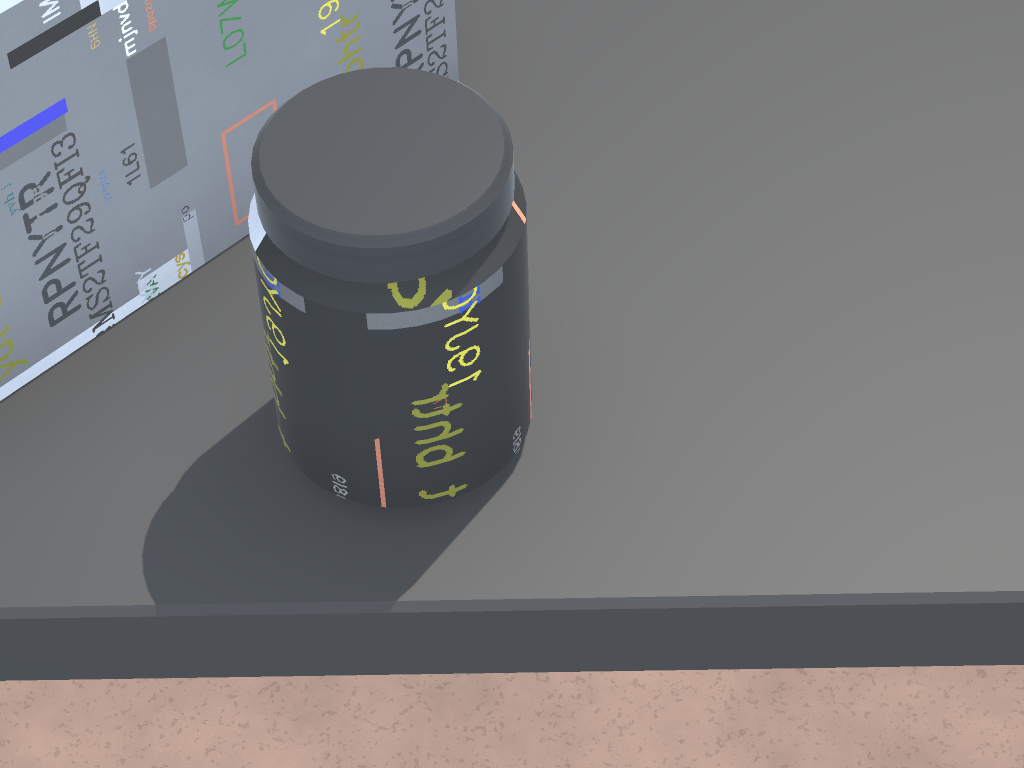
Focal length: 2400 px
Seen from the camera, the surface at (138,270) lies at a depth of sixty-three centimetres.
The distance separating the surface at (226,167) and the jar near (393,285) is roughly twelve centimetres.
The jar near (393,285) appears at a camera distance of fifty-three centimetres.
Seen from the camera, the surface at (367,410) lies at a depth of fifty-six centimetres.
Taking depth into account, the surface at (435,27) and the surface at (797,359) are fourteen centimetres apart.
